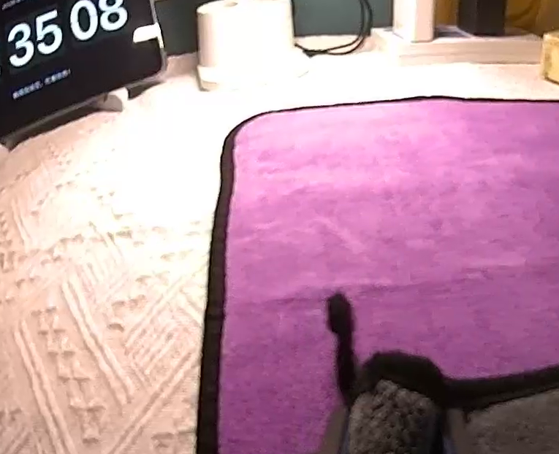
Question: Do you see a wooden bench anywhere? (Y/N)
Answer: N

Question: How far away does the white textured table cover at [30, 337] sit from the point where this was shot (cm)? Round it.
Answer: 19 centimeters

